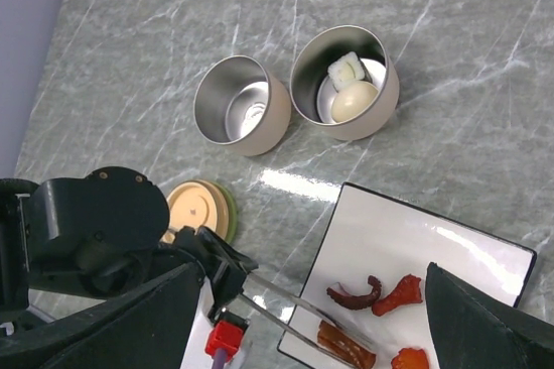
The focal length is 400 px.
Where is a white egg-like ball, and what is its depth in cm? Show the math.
Position in the image: (355, 98)
Edge pixels: (332, 116), (371, 85)
Size in the image = √((371 - 332)² + (116 - 85)²) = 50 px
True size ≈ 5.6 cm
Depth = focal length × true size / size in the image = 400 × 5.6 / 50 = 44.8 cm
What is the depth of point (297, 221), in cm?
50.5
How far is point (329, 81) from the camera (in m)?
0.498
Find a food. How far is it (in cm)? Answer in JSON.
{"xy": [355, 302], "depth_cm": 43.9}
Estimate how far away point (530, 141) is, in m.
0.405
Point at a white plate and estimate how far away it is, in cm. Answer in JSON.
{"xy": [380, 236], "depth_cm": 44.3}
